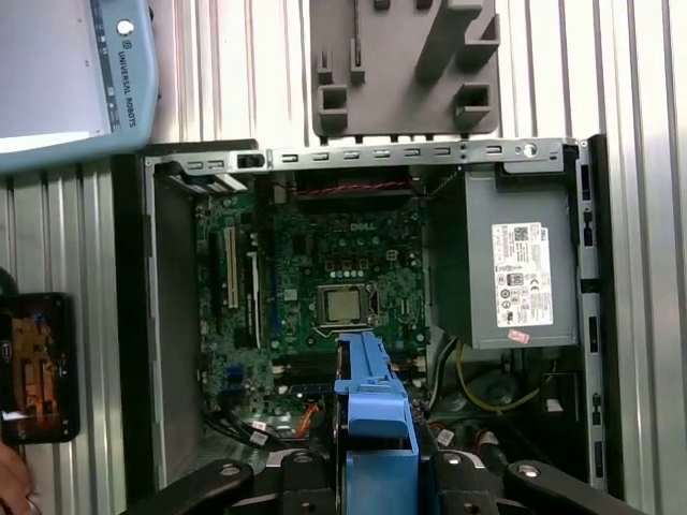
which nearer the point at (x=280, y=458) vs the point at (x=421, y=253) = The point at (x=280, y=458)
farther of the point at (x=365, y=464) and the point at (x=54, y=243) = The point at (x=54, y=243)
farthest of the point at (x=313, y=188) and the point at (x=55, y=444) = The point at (x=55, y=444)
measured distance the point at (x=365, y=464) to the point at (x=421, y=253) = 13.8 inches
